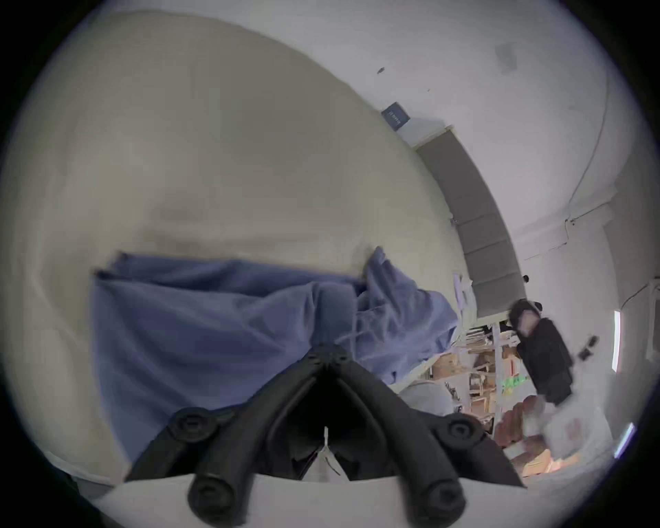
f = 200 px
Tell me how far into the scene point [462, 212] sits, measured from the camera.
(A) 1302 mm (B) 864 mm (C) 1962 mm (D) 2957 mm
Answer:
B
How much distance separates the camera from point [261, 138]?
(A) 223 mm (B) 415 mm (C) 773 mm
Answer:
A
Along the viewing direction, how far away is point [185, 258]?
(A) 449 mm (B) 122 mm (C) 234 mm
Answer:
B
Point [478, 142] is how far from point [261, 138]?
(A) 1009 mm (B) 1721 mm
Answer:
B
